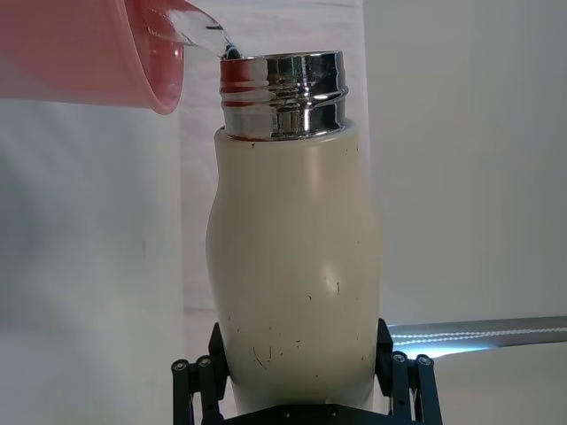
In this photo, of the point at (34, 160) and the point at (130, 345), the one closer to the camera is the point at (34, 160).
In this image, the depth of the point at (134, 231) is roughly 31 cm.
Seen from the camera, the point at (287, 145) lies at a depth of 10 cm.
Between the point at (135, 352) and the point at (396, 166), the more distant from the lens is the point at (396, 166).
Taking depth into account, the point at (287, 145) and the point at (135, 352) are 27 cm apart.
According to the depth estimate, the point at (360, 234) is 12 cm from the camera.
